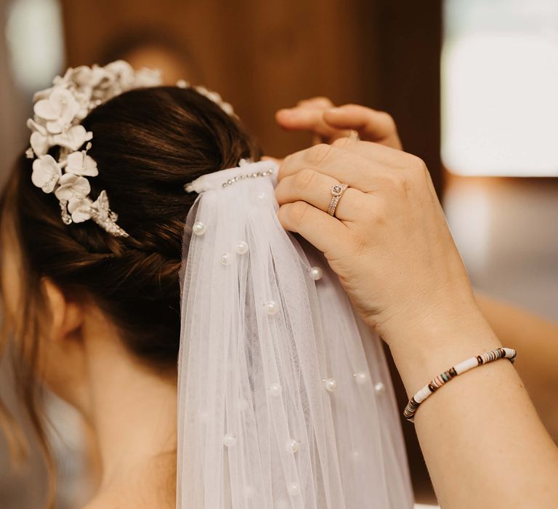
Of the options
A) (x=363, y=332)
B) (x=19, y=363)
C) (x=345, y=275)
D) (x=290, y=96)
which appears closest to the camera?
(x=345, y=275)

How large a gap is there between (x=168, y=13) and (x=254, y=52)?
43cm

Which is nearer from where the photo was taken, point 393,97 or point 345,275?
point 345,275

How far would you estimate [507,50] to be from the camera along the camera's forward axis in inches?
116

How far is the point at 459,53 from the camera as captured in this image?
112 inches

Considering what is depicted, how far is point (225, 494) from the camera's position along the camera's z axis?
0.76m

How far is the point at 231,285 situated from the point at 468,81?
2.55 meters

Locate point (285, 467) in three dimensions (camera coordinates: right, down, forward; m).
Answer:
(0.01, 0.28, 0.74)

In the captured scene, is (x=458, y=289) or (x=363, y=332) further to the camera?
(x=363, y=332)

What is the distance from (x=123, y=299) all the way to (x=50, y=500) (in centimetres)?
59

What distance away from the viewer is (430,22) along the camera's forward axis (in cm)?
271

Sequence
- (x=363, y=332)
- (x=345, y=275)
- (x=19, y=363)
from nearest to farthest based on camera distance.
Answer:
(x=345, y=275), (x=363, y=332), (x=19, y=363)

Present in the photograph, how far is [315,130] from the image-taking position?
1.12 m

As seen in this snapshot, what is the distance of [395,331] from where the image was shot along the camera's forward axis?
0.74m

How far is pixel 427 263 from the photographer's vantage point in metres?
0.73

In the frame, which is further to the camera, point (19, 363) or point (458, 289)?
point (19, 363)

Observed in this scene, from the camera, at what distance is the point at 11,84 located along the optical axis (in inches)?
102

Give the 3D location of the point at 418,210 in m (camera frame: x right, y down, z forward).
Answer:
(0.18, -0.06, 0.74)

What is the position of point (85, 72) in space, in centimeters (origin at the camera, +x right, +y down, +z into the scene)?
(-34, -32, 99)

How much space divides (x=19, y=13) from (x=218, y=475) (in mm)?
2579

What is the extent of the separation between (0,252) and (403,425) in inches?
85.2

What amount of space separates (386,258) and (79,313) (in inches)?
20.5

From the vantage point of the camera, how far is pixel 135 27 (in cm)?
261
